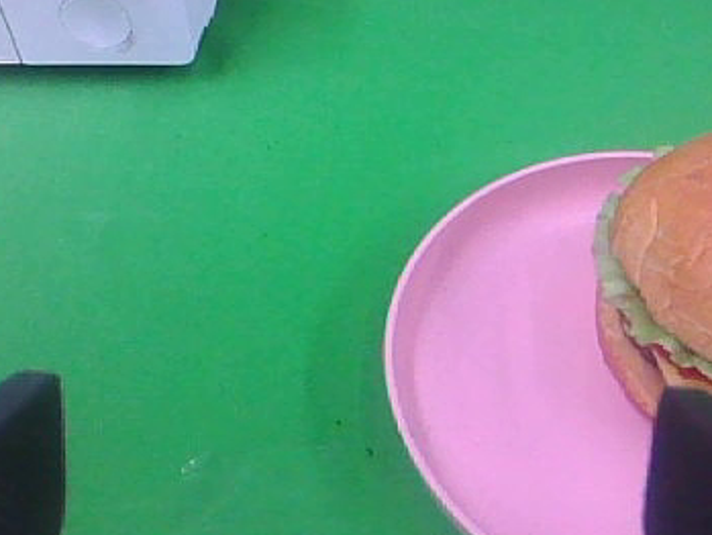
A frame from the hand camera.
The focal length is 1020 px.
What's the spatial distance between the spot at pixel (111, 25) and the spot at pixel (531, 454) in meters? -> Roughly 0.289m.
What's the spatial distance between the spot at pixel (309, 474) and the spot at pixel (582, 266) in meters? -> Roughly 0.145m.
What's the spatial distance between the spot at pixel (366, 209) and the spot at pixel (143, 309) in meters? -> Roughly 0.109m.
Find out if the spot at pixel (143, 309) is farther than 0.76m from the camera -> nope
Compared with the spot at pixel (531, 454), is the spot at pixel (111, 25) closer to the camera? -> nope
